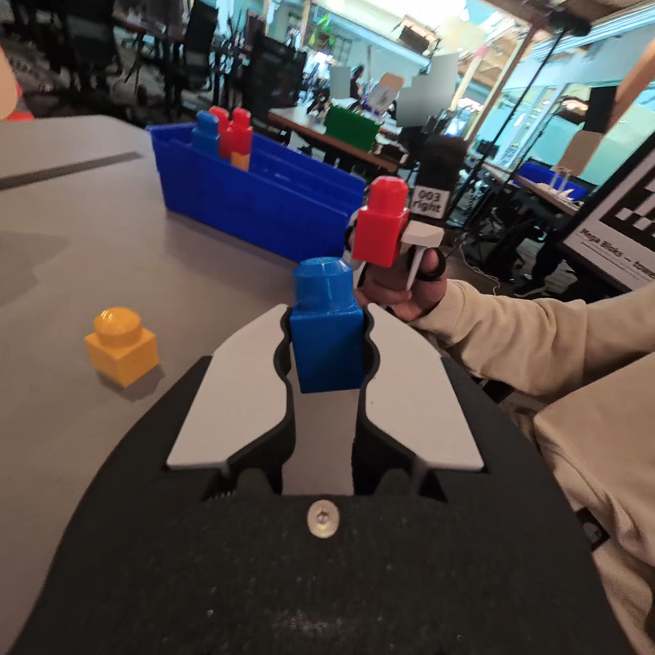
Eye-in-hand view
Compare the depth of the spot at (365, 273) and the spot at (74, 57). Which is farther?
The spot at (74, 57)
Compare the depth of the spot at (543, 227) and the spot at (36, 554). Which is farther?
The spot at (543, 227)
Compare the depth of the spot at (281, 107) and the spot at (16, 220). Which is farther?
The spot at (281, 107)
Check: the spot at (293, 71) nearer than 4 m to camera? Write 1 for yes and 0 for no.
1
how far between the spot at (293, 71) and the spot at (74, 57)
1.54 m
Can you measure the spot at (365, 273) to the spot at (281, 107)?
2.78 m
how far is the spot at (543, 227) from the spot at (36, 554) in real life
3.54 m
